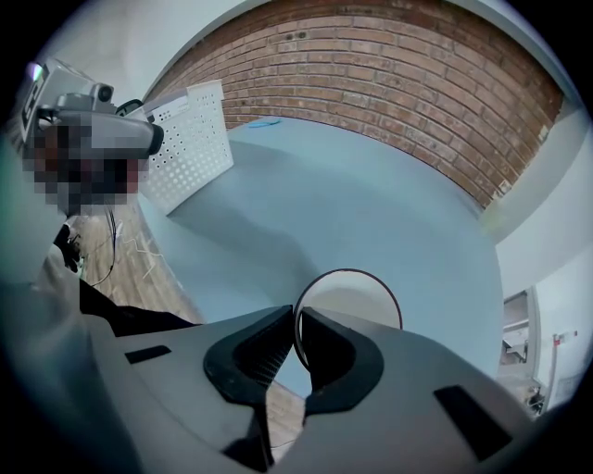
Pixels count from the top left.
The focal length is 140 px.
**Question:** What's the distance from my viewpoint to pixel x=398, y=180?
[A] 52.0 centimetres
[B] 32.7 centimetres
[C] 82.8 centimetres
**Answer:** B

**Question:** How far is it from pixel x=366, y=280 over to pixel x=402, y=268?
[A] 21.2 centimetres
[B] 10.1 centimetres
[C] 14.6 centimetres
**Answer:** C

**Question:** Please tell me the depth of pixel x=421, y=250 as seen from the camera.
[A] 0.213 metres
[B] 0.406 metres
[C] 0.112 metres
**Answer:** A

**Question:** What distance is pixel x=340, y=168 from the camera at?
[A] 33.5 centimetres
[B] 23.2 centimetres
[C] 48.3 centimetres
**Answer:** A

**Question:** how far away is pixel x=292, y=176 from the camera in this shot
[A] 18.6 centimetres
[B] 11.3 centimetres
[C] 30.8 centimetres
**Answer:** C

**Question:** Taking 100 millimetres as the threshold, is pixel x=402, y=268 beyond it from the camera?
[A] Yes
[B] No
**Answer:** A

